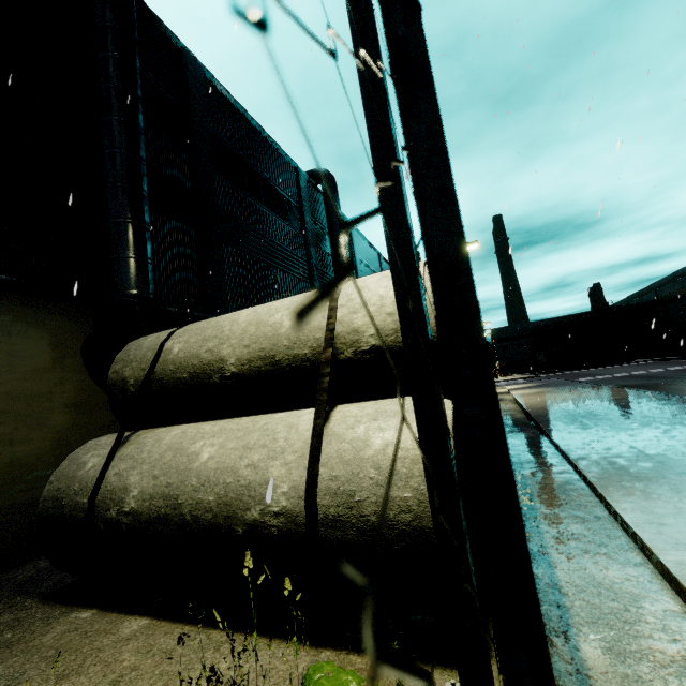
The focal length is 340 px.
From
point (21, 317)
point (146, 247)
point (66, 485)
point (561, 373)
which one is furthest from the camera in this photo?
point (561, 373)

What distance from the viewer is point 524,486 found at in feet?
20.3

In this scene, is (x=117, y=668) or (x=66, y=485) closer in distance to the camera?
(x=117, y=668)

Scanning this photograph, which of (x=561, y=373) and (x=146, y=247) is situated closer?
(x=146, y=247)

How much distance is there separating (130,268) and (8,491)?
4.62 metres

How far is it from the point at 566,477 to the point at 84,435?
31.9ft

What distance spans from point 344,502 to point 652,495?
4575 millimetres

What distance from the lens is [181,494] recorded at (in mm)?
3752

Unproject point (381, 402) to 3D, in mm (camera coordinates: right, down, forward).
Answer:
(424, 663, 3820)

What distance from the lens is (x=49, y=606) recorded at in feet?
14.2

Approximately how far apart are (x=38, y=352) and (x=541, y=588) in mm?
8993

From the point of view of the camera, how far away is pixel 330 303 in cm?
446

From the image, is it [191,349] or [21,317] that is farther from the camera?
[21,317]

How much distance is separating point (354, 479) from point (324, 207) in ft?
73.7

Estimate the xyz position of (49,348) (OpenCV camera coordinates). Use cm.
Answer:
(-599, 12, 701)

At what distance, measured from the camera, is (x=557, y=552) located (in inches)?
154

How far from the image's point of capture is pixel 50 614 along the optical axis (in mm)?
4121

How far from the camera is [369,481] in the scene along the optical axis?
2.97m

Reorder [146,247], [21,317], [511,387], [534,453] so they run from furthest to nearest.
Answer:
[511,387] > [534,453] > [146,247] > [21,317]

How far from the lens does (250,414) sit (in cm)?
498

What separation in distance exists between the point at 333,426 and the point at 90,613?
3.71 meters

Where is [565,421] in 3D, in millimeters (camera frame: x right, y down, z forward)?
(7123, 2523, 10984)

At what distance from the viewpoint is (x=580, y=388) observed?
21359 mm
